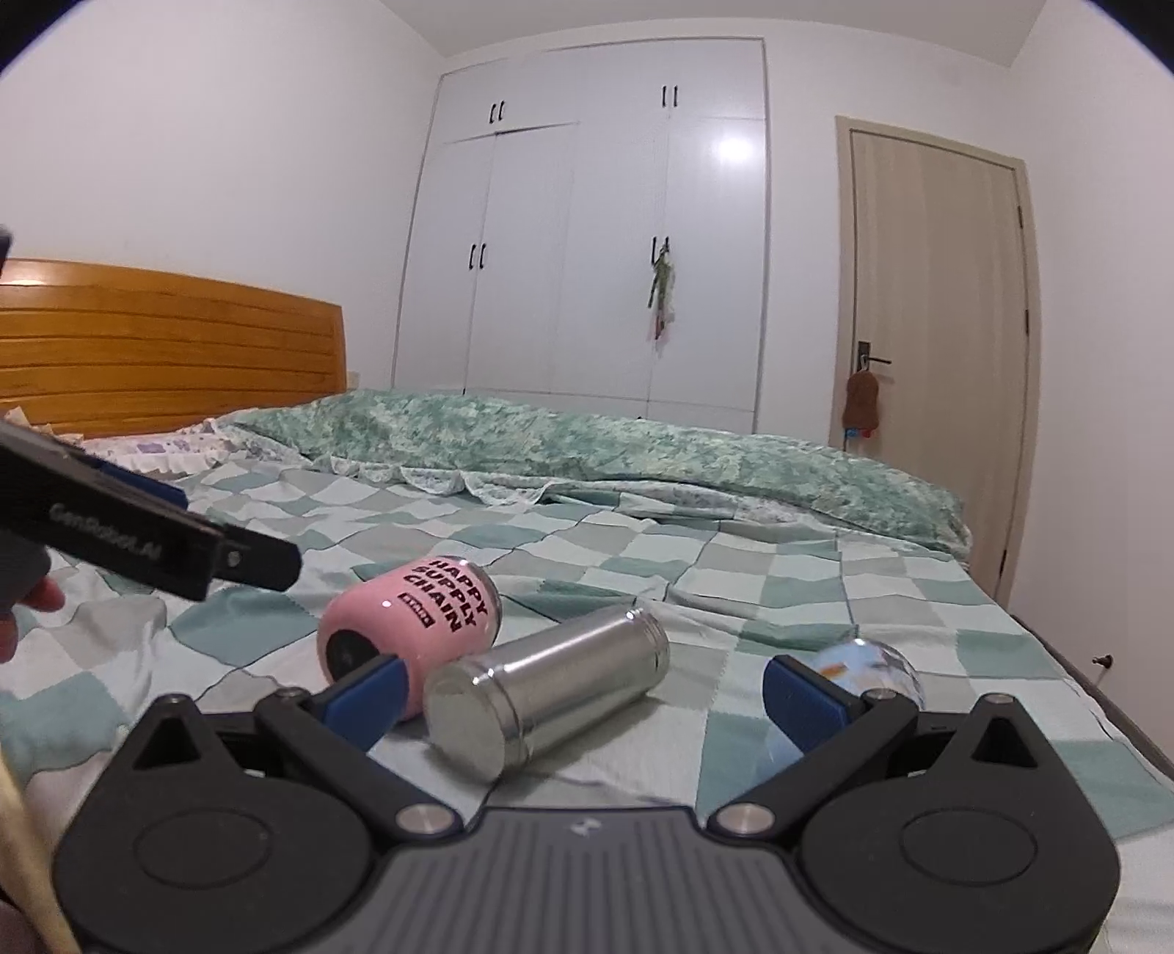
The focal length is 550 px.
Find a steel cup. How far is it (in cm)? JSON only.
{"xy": [551, 694], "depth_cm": 26.1}
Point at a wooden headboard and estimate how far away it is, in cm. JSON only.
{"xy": [162, 346], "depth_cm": 122.9}
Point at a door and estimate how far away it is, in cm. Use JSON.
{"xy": [940, 353], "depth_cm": 178.8}
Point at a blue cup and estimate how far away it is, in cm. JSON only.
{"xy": [866, 665], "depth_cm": 22.8}
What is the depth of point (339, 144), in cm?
178.2
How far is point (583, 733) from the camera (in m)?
0.299
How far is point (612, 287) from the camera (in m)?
2.156
